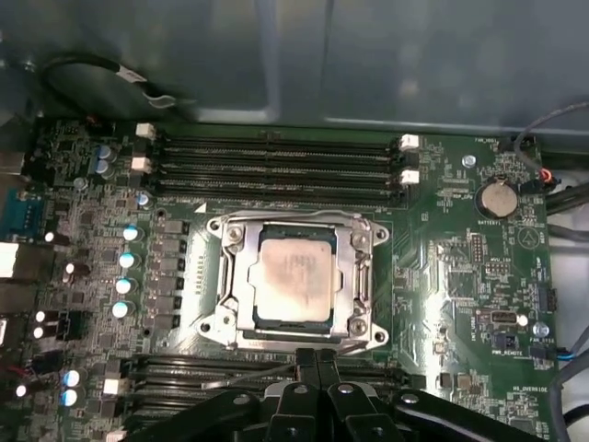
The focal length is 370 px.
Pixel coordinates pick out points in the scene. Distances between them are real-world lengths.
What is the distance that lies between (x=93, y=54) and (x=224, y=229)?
10.4 cm

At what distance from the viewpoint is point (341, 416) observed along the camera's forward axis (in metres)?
0.098

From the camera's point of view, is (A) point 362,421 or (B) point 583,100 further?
(B) point 583,100

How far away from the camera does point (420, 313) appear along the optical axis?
0.651 ft

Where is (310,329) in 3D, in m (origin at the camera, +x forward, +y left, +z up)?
(0.193, -0.010, -0.055)

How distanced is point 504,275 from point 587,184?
8.4 centimetres

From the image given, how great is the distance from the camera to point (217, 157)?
0.214m

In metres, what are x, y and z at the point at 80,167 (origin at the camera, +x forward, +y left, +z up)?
(0.215, 0.126, 0.034)

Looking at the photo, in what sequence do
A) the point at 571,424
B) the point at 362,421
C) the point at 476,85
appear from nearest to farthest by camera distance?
the point at 362,421, the point at 476,85, the point at 571,424

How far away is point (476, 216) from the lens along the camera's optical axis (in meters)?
0.208

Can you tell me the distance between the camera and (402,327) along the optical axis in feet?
0.646

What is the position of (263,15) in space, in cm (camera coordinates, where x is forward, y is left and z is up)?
(13.8, 1.1, 8.0)

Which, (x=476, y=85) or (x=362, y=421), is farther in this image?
(x=476, y=85)

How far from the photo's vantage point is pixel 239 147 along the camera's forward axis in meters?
0.214

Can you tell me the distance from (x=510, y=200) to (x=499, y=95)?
2.35 inches

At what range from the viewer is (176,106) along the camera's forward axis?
21.0cm

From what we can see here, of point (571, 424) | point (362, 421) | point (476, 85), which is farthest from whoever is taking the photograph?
point (571, 424)

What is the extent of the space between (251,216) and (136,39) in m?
0.100

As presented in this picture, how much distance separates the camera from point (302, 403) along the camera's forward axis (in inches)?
4.03

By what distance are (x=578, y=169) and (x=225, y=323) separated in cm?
23.6

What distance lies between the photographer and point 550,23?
0.430 feet

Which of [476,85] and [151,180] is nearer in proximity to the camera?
[476,85]

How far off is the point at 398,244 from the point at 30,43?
20.1cm
